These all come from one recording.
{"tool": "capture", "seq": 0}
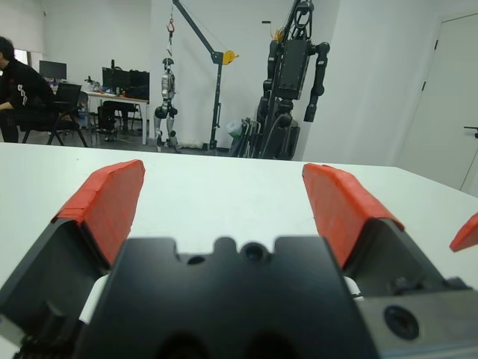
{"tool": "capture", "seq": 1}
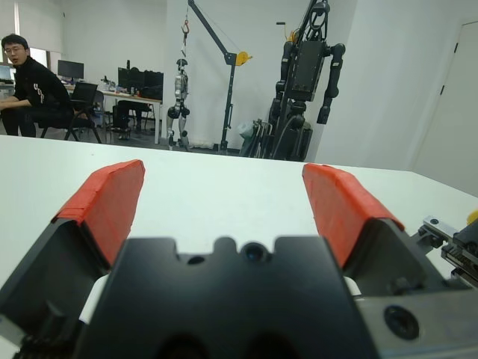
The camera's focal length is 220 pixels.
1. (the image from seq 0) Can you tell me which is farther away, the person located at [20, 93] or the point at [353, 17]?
the point at [353, 17]
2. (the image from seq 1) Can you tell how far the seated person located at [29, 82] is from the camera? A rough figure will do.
roughly 1.9 metres
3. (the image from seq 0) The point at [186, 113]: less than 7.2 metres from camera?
yes
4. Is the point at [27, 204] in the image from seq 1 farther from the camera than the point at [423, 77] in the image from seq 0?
no
